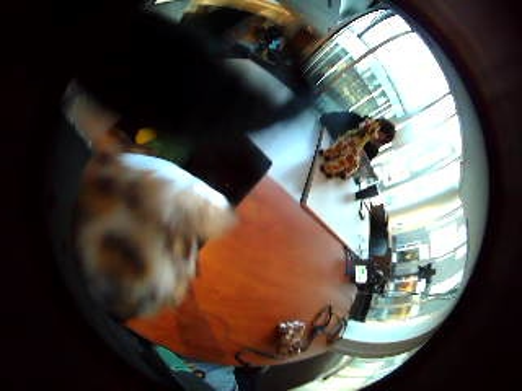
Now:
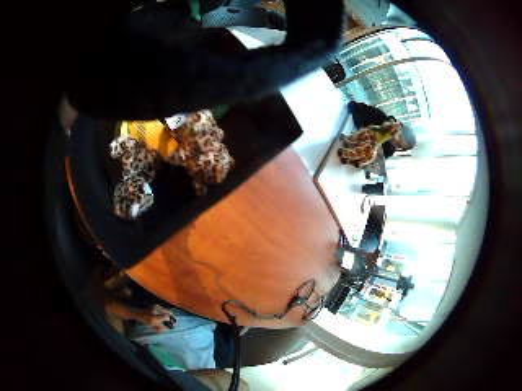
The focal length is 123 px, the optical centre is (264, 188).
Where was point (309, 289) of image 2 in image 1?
[326, 315]
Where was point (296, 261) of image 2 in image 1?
[303, 295]
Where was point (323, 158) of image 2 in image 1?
[307, 180]
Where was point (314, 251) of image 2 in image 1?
[321, 278]
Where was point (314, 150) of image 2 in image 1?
[293, 176]
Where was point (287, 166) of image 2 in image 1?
[268, 201]
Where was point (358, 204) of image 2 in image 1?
[355, 213]
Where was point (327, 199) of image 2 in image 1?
[321, 220]
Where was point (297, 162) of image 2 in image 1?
[278, 193]
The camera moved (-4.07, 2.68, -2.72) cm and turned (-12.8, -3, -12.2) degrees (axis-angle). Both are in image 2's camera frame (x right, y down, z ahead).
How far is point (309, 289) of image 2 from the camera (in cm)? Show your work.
In image 1: (326, 315)
Lens distortion: too large to triangulate
Depth ≈ 46.4 cm
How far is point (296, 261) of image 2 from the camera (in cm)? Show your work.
In image 1: (303, 295)
Lens distortion: too large to triangulate
Depth ≈ 40.8 cm
